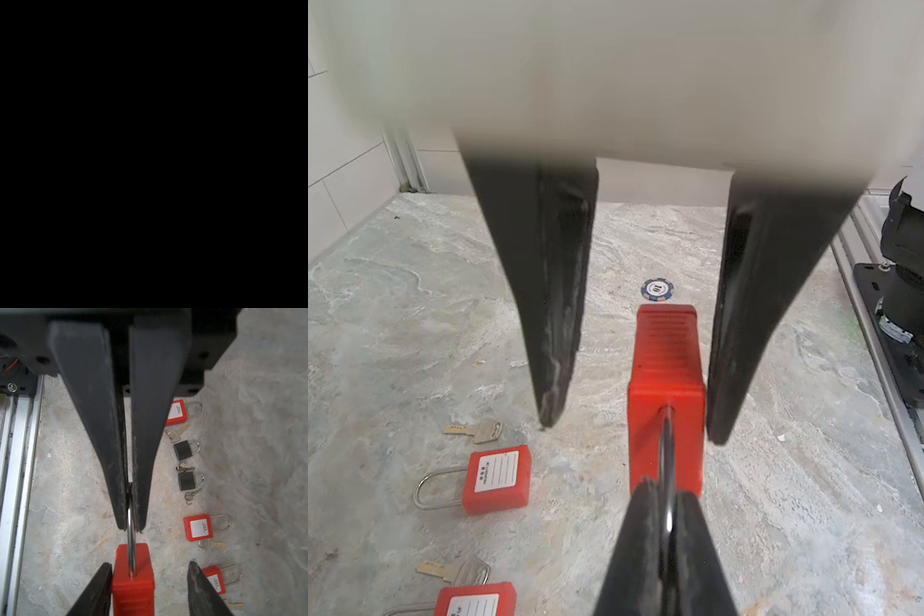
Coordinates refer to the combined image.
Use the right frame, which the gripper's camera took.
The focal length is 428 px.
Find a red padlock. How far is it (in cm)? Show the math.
Location: (664, 382)
Edges: (626, 397), (705, 399)
Size in the image = sqrt((705 - 626)**2 + (399 - 397)**2) = 79 px
True size ~ 2.0 cm
Distance = focal length * true size / size in the image = 428 * 2.0 / 79 = 10.8 cm
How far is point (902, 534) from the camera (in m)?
0.31
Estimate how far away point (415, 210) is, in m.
0.71
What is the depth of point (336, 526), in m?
0.33
